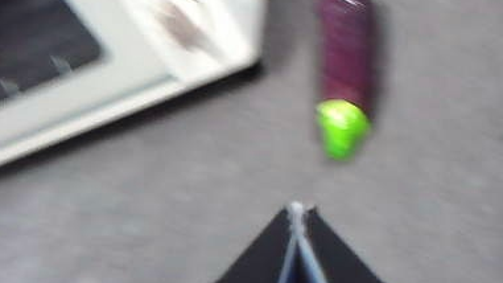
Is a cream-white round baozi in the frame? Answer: no
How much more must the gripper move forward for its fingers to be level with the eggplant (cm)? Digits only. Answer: 24.6
